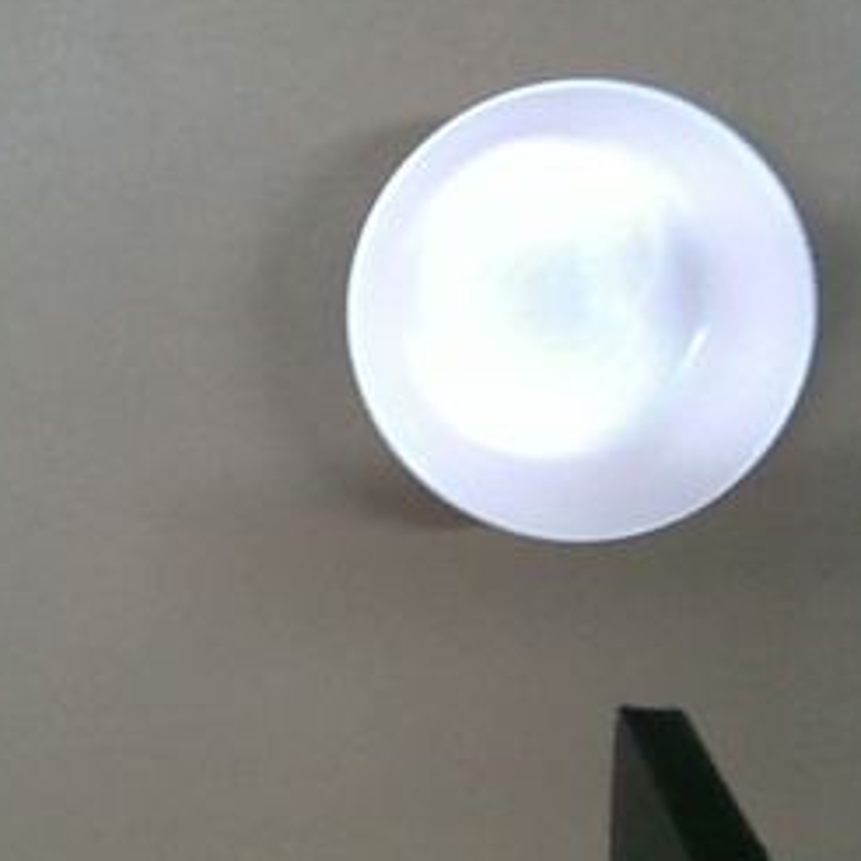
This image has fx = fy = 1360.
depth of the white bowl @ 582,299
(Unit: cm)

Approx. 38.9cm

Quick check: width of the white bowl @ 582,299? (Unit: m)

Approx. 0.121m

